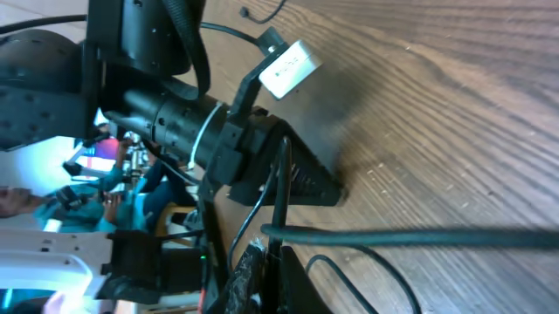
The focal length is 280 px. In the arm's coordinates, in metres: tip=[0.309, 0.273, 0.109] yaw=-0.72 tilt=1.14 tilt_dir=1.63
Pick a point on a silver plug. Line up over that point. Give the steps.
Silver plug: pixel (291, 67)
Spot straight below the gripper: (457, 251)
Offset right in the picture ≈ -0.055 m
Offset up in the picture ≈ 0.121 m
Picture right, in the arm's axes = (cos(yaw), sin(yaw)) = (cos(-0.72), sin(-0.72)) = (0.752, -0.659)
Picture up, in the arm's axes = (-sin(yaw), cos(yaw)) = (0.659, 0.752)
Move = offset right · picture right + offset up · picture up = -0.055 · (0.752, -0.659) + 0.121 · (0.659, 0.752) = (0.038, 0.127) m
New position = tip + move = (0.309, 0.273) + (0.038, 0.127) = (0.347, 0.400) m
Distance to move = √(0.038² + 0.127²) = 0.133 m
Lined up already (within 0.02 m)? 0.133 ≥ 0.02, so no
